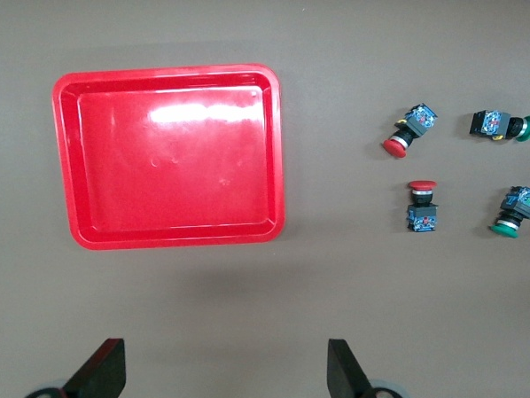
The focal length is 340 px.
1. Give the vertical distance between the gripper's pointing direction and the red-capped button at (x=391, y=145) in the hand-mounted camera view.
Up 137 mm.
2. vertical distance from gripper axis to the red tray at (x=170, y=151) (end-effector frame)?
Up 131 mm.
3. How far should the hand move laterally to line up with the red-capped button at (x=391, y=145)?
Right 222 mm.
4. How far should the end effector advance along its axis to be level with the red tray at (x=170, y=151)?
381 mm.
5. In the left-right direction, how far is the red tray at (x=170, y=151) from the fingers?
Left 112 mm.
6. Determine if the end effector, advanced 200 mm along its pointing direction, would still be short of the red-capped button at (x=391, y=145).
Yes.
